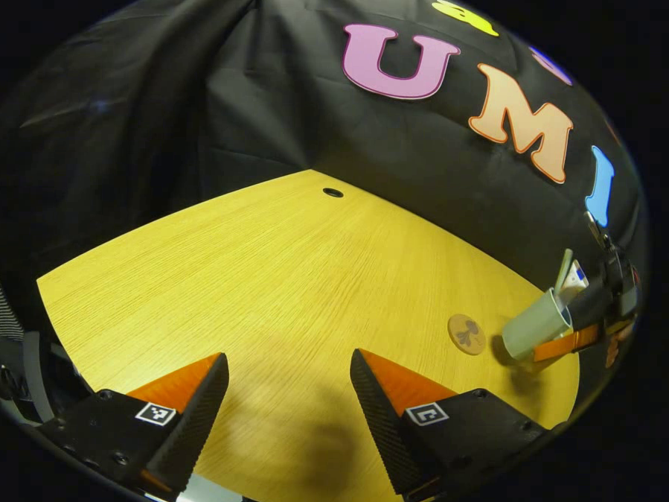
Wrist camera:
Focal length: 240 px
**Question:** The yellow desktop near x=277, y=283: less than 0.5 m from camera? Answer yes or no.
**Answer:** yes

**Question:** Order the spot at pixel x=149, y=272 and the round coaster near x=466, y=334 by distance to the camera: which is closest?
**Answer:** the spot at pixel x=149, y=272

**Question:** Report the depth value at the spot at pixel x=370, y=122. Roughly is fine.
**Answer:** 0.57 m

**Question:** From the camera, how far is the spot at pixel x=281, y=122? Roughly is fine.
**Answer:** 0.61 m

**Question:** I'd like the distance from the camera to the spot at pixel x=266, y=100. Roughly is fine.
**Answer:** 0.56 m

